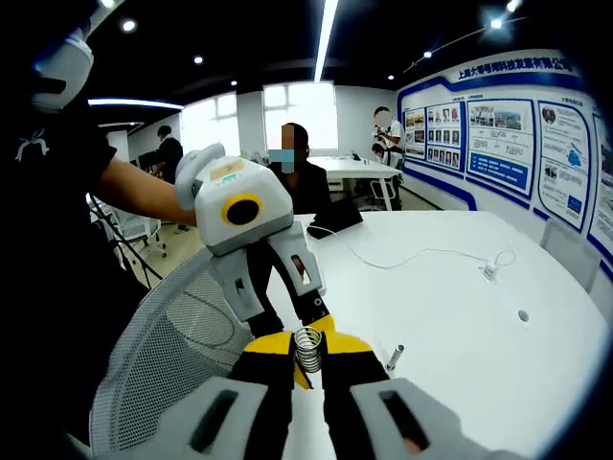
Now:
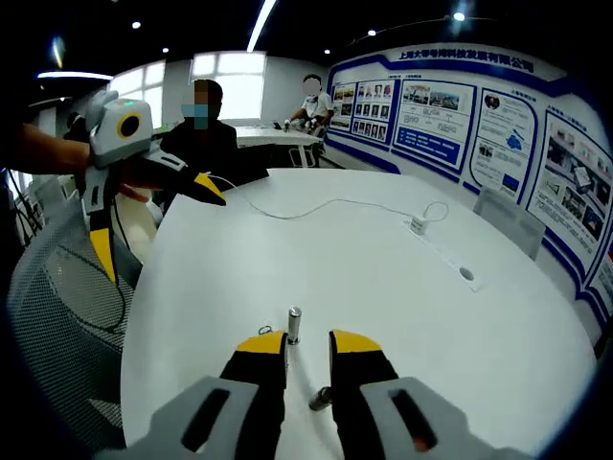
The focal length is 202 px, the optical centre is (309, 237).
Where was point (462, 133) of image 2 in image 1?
[528, 155]
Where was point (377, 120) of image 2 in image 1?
[450, 146]
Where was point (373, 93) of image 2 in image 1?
[441, 118]
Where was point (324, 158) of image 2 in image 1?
[403, 187]
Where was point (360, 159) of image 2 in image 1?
[437, 187]
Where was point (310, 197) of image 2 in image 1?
[402, 246]
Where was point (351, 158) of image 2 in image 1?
[429, 186]
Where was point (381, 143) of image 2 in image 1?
[456, 170]
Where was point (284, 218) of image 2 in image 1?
[383, 267]
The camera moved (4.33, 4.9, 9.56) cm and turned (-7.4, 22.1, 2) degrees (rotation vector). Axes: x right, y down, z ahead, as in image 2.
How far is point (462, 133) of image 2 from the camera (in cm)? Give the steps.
Same point in image 1: (528, 155)
Lens distortion: too large to triangulate
Estimated depth ~ 148.2 cm
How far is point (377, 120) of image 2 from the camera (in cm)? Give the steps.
Same point in image 1: (450, 146)
Lens distortion: too large to triangulate
Estimated depth ~ 269.4 cm
